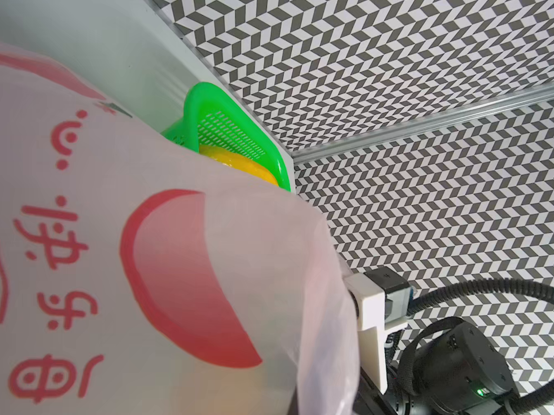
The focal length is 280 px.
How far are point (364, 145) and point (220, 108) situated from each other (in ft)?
1.882

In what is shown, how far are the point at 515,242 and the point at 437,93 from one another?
1.311ft

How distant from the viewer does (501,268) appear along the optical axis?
0.642 meters

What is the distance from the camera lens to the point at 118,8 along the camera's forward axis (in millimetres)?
396

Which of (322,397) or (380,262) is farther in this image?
(380,262)

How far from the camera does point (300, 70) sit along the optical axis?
23.88 inches

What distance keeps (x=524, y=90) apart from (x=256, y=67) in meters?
0.669

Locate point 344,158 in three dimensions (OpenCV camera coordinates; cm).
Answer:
(22.1, -13.9, 87.6)

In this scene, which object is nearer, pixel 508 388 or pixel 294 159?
pixel 508 388

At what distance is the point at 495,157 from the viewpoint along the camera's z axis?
69.9 centimetres

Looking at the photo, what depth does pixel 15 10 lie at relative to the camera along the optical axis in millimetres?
288

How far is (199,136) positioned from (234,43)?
222 millimetres

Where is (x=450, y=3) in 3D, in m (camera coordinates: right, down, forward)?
(0.293, -0.319, 0.474)

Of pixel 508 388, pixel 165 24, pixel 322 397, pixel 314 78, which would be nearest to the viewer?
pixel 322 397

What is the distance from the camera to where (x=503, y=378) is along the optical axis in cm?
20.0

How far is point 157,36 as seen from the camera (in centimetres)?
45.0

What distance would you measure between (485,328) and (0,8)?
0.939 metres

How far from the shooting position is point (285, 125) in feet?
2.563

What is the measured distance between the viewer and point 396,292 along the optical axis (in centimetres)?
19.2

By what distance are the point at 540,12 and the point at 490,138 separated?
29.2 centimetres

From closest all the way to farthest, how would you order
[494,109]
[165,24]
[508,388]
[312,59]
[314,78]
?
[508,388]
[165,24]
[312,59]
[314,78]
[494,109]

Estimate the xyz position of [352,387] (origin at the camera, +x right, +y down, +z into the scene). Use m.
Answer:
(0.020, 0.044, 0.067)
